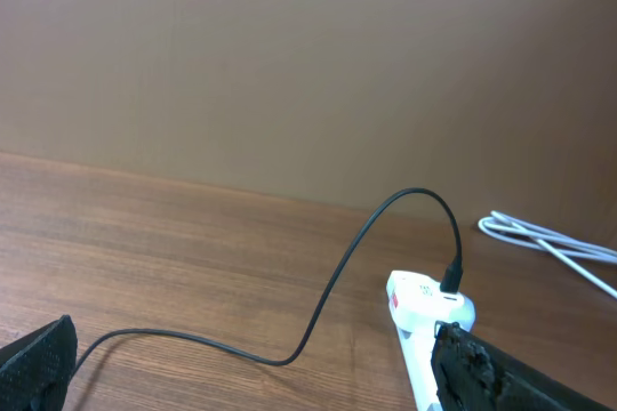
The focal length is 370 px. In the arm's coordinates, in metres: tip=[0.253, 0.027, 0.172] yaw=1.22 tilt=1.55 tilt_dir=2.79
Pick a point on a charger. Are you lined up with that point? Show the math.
Charger: at (450, 279)
Going straight down, the gripper lands: below the image
Offset right in the image ≈ 0.189 m
Offset up in the image ≈ 0.203 m
Image right, in the arm's axes = (cos(yaw), sin(yaw)) = (cos(1.22), sin(1.22)) = (0.344, 0.939)
Image up, in the arm's axes = (-sin(yaw), cos(yaw)) = (-0.939, 0.344)
Move = offset right * image right + offset up * image up = 0.189 * (0.344, 0.939) + 0.203 * (-0.939, 0.344) = (-0.126, 0.247) m
New position = tip + move = (0.253, 0.027) + (-0.126, 0.247) = (0.127, 0.274) m
Distance to move = sqrt((-0.126)^2 + 0.247^2) = 0.277 m
Lined up (within 0.02 m)? 0.277 >= 0.02, so no
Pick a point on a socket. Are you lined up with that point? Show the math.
Socket: at (425, 308)
Going straight down, the gripper lands: below the image
Offset right in the image ≈ 0.163 m
Offset up in the image ≈ 0.183 m
Image right, in the arm's axes = (cos(yaw), sin(yaw)) = (cos(1.22), sin(1.22)) = (0.344, 0.939)
Image up, in the arm's axes = (-sin(yaw), cos(yaw)) = (-0.939, 0.344)
Move = offset right * image right + offset up * image up = 0.163 * (0.344, 0.939) + 0.183 * (-0.939, 0.344) = (-0.116, 0.216) m
New position = tip + move = (0.253, 0.027) + (-0.116, 0.216) = (0.137, 0.243) m
Distance to move = sqrt((-0.116)^2 + 0.216^2) = 0.245 m
Lined up (within 0.02 m)? 0.245 >= 0.02, so no
